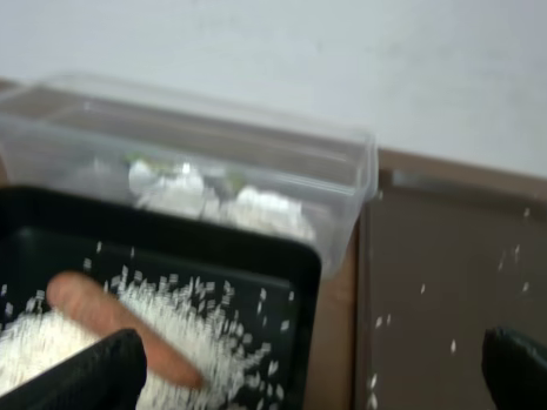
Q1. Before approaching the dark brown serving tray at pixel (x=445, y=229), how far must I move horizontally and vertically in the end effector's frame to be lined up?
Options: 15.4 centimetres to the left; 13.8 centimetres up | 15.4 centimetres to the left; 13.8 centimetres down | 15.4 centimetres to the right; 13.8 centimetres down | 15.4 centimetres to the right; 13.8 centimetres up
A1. 15.4 centimetres to the right; 13.8 centimetres down

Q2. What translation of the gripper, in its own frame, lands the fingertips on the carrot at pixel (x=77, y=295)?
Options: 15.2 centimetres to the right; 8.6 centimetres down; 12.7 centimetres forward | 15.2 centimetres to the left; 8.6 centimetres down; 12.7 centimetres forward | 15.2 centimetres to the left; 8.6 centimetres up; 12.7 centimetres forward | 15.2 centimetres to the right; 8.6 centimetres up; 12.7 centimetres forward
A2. 15.2 centimetres to the left; 8.6 centimetres down; 12.7 centimetres forward

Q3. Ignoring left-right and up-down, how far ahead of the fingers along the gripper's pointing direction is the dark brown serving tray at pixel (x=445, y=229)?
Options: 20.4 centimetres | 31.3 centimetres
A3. 31.3 centimetres

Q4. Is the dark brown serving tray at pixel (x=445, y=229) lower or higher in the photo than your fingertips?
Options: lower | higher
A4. higher

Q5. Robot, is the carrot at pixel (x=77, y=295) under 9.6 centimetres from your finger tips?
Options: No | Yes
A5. No

